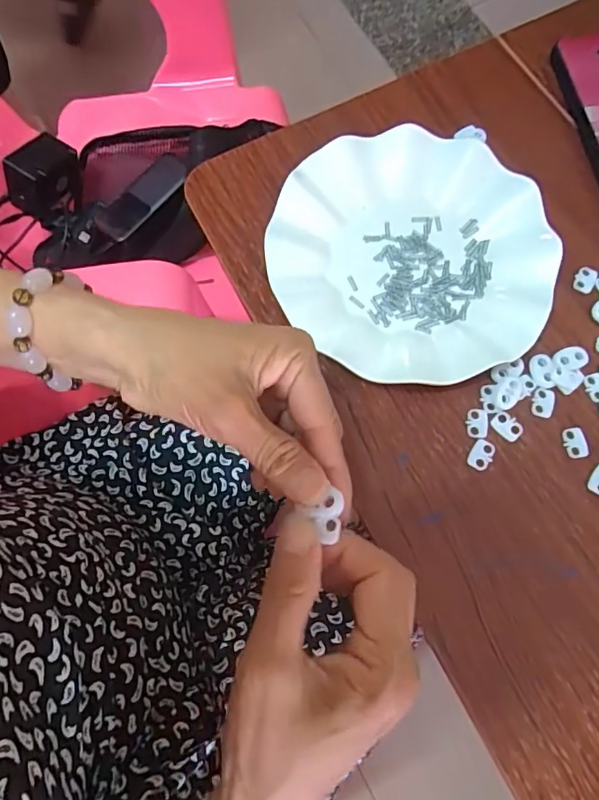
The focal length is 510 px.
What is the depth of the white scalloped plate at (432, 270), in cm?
34.3
